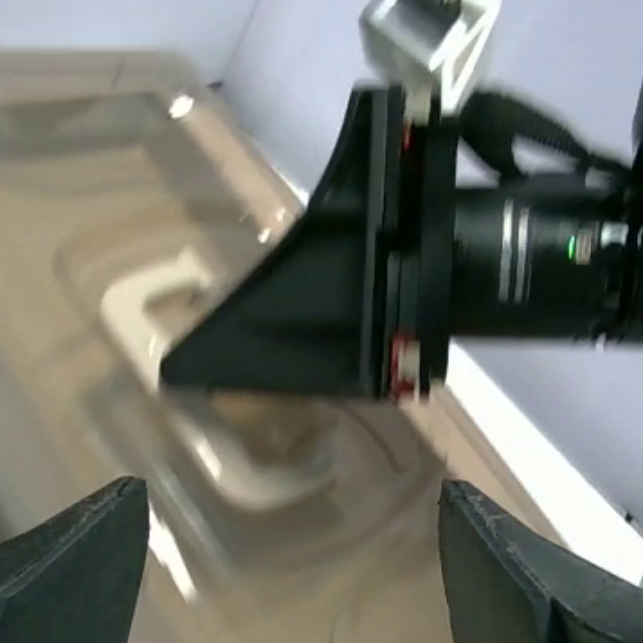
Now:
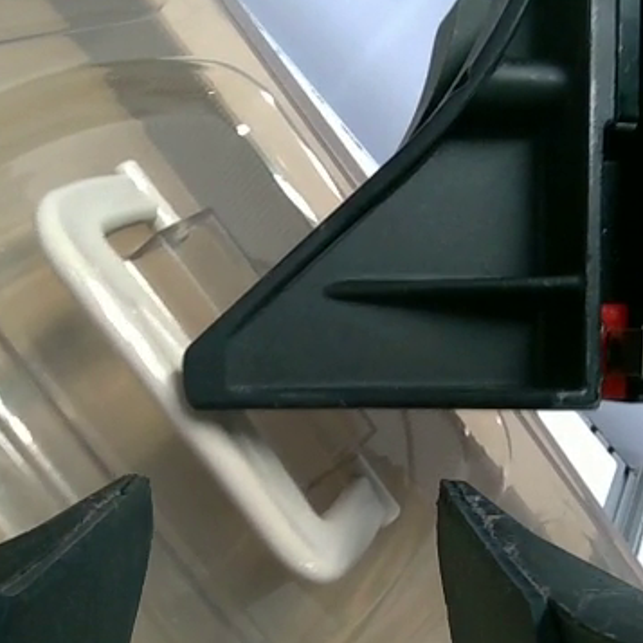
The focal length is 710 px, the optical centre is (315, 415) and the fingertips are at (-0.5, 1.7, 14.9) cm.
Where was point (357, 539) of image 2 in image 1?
[289, 489]
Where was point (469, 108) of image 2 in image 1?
[309, 222]
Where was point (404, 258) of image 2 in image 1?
[281, 311]
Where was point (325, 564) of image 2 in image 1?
[258, 502]
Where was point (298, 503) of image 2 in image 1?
[241, 461]
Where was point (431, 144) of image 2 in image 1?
[295, 241]
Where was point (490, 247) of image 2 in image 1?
[331, 300]
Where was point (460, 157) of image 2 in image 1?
[315, 248]
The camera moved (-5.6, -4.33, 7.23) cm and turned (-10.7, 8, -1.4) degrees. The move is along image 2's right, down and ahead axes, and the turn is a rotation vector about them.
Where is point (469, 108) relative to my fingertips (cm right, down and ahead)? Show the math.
Match in image 1: (309, 222)
Lens distortion: small
Corrected for the turn = (309, 222) rotated by (10.7, -8, 1.4) degrees = (212, 65)
Parallax in x = 212 - 469 = -257 px
Pixels from centre = 212 - 315 = -103 px
Depth = (focal length * move right - pixels from centre * move ahead) / parallax = (710 * (-5.6) - (-103) * 7.23) / (-257) = (-3976 - (-744.69)) / (-257) = -3231.31 / (-257) = 12.6 cm
Right of the camera = (x - centre x) * depth / focal length = (469 - 315) * 12.6 / 710 = 2.7 cm
Down from the camera = (y - centre y) * depth / focal length = (108 - 415) * 12.6 / 710 = -5.4 cm
Offset = (right, down, depth) - fingertips = (2.7, -5.4, 12.6) - (-0.5, 1.7, 14.9) = (3.2, -7.1, -2.3) cm
If I closed now, would that point be between the fingertips? no
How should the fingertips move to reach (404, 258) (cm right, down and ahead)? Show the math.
Match in image 1: (281, 311)
Lens distortion: small
Corrected for the turn = (281, 311) rotated by (10.7, -8, 1.4) degrees = (180, 165)
Parallax in x = 180 - 404 = -224 px
Pixels from centre = 180 - 315 = -135 px
Depth = (focal length * move right - pixels from centre * move ahead) / parallax = (710 * (-5.6) - (-135) * 7.23) / (-224) = (-3976 - (-976.05)) / (-224) = -2999.95 / (-224) = 13.4 cm
Right of the camera = (x - centre x) * depth / focal length = (404 - 315) * 13.4 / 710 = 1.7 cm
Down from the camera = (y - centre y) * depth / focal length = (258 - 415) * 13.4 / 710 = -3.0 cm
Offset = (right, down, depth) - fingertips = (1.7, -3.0, 13.4) - (-0.5, 1.7, 14.9) = (2.2, -4.7, -1.5) cm
If I closed now, would that point be between the fingertips? no
